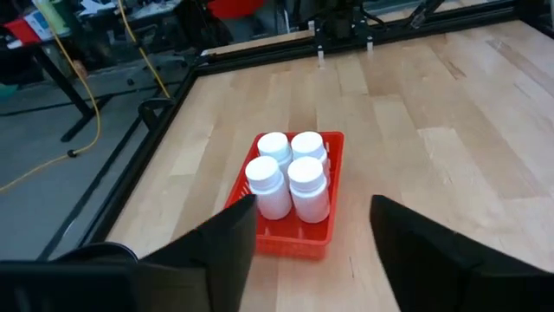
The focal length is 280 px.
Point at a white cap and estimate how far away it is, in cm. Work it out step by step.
Pixel: (306, 176)
Endpoints: (289, 177), (323, 170)
Span in pixels = sqrt((323 - 289)^2 + (177 - 170)^2) = 35 px
True span ≈ 3.5 cm
Distance from the camera = focal length * true span / span in pixels = 280 * 3.5 / 35 = 28.0 cm
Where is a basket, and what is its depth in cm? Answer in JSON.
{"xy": [300, 243], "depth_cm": 25.8}
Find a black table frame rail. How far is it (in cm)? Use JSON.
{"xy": [479, 16], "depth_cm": 59.0}
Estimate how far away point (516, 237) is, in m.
0.267
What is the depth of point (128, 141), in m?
2.258
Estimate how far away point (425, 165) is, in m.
0.352
